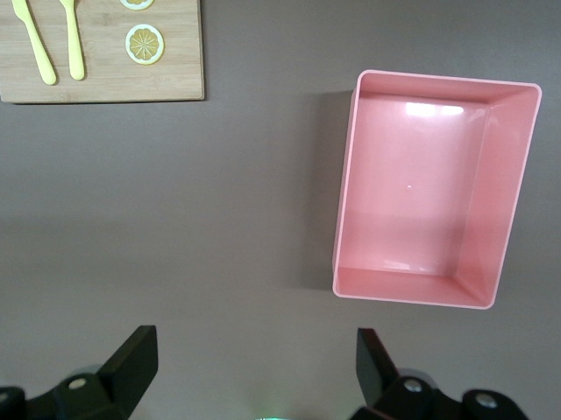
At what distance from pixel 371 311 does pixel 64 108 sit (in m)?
0.635

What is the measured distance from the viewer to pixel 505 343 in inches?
24.30

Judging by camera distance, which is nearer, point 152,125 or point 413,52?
point 413,52

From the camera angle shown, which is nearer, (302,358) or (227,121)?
(227,121)

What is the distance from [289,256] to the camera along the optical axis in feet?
1.966

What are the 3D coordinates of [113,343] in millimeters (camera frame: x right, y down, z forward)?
(-325, 254, 647)

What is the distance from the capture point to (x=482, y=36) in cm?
51.5

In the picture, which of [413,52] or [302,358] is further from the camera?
[302,358]

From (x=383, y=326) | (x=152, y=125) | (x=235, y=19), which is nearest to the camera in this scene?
(x=235, y=19)

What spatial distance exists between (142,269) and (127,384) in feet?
1.744

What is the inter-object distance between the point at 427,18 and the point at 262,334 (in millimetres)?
597

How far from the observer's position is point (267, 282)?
2.002ft

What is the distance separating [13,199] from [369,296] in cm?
63.0

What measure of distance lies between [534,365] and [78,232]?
0.869 m

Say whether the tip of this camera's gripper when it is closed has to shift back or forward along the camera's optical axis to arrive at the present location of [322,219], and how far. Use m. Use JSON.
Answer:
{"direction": "forward", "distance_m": 0.420}

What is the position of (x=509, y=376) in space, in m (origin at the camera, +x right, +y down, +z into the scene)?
(0.426, 0.311, 0.630)

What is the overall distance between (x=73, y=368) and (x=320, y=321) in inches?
19.49

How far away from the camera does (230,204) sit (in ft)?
1.915

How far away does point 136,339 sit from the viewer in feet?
0.443

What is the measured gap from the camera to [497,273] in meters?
0.494

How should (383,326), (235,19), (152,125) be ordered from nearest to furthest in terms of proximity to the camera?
(235,19) < (152,125) < (383,326)

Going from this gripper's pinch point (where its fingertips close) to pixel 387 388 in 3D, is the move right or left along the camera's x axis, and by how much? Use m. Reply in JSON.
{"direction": "right", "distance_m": 0.043}

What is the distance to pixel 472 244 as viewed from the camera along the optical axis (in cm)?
55.7

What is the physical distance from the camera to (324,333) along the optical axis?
627mm

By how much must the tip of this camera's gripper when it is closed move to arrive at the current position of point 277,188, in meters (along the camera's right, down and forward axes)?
(0.002, -0.098, 0.412)

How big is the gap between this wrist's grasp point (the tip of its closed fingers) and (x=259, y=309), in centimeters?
47.4

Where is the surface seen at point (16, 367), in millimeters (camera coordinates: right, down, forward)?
(-526, 310, 665)
